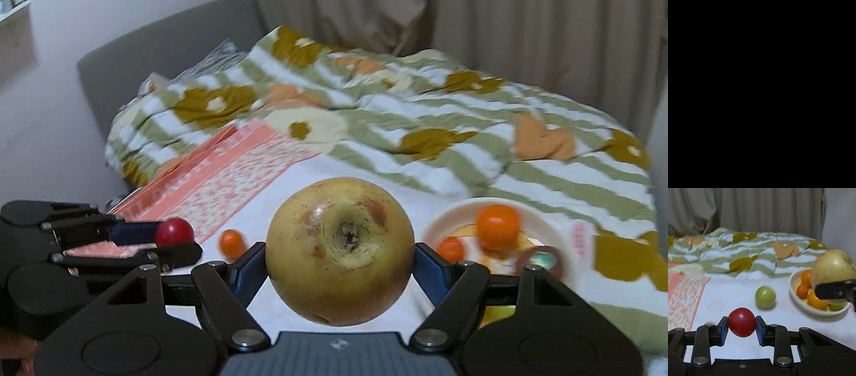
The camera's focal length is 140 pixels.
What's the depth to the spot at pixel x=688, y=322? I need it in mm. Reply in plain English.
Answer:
Roughly 316 mm from the viewpoint.
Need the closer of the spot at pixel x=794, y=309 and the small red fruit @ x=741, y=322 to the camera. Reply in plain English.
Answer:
That would be the small red fruit @ x=741, y=322.
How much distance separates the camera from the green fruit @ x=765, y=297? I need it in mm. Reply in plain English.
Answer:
I'd say 345 mm.
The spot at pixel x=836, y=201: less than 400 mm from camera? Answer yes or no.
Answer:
No.
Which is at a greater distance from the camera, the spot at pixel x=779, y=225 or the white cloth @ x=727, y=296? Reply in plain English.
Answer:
That's the spot at pixel x=779, y=225.
